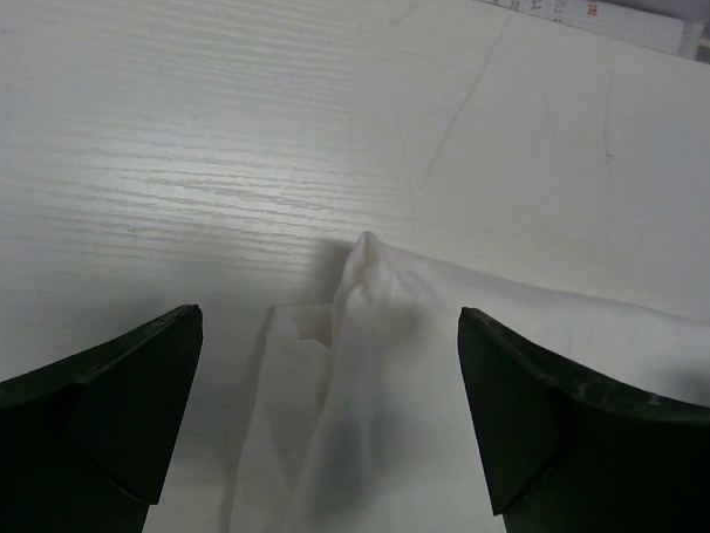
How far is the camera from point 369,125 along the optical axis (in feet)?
0.706

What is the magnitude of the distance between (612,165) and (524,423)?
0.219 m

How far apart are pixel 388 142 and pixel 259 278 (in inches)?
3.46

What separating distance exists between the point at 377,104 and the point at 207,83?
3.02 inches

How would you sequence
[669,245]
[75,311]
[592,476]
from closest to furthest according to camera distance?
1. [592,476]
2. [75,311]
3. [669,245]

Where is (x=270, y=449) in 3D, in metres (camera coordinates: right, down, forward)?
(-0.039, 0.084, 0.210)

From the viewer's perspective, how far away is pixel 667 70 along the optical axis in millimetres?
268

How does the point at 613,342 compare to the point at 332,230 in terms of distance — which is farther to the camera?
the point at 613,342

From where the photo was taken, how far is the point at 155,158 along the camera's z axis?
0.188m

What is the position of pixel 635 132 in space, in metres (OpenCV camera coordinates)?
(0.160, -0.076, 0.264)

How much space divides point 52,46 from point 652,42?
0.307 meters

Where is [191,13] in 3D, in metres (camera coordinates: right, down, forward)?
(-0.068, -0.106, 0.189)

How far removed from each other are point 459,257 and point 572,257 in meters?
0.071

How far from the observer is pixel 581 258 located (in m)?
0.258

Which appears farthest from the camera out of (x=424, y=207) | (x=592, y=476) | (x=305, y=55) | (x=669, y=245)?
(x=669, y=245)

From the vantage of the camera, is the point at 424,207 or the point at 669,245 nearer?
the point at 424,207

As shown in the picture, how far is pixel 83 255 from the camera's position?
18.2cm

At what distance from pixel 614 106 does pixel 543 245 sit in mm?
90

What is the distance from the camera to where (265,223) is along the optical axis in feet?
0.667

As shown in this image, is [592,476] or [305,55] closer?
[592,476]

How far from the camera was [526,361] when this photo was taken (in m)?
0.097

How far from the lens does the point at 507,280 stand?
24.4 cm

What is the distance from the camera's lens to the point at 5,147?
6.75 inches
